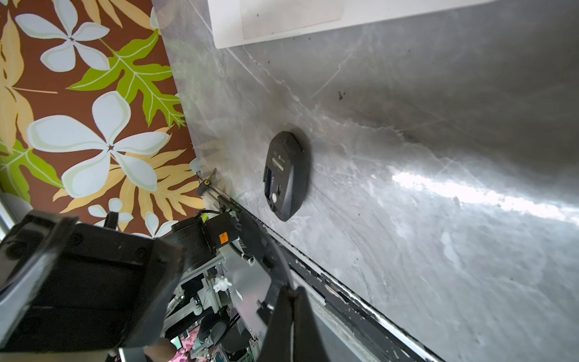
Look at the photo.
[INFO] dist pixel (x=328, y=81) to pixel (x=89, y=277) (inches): 8
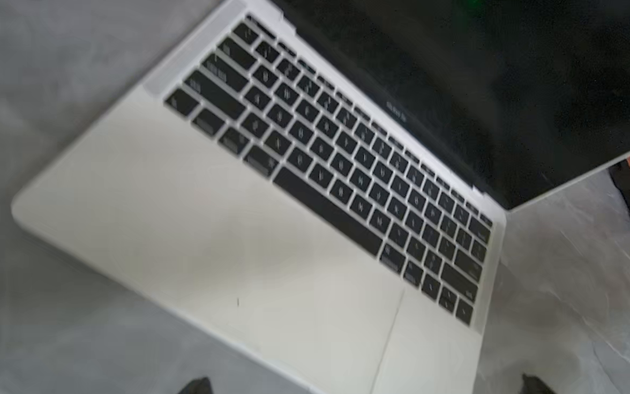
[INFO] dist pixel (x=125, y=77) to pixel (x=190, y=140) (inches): 2
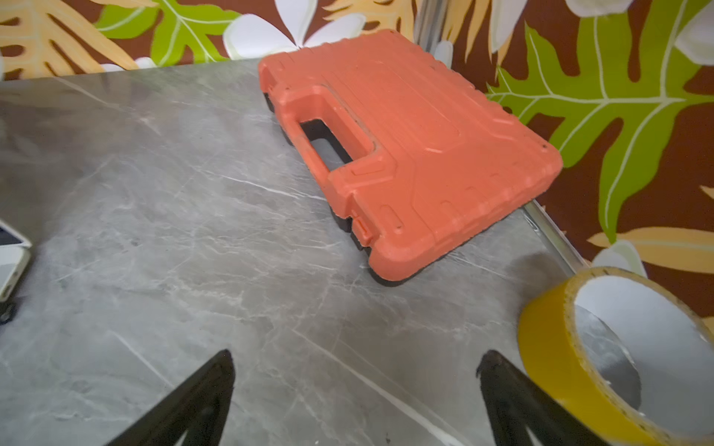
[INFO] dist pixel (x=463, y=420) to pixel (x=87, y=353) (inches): 10
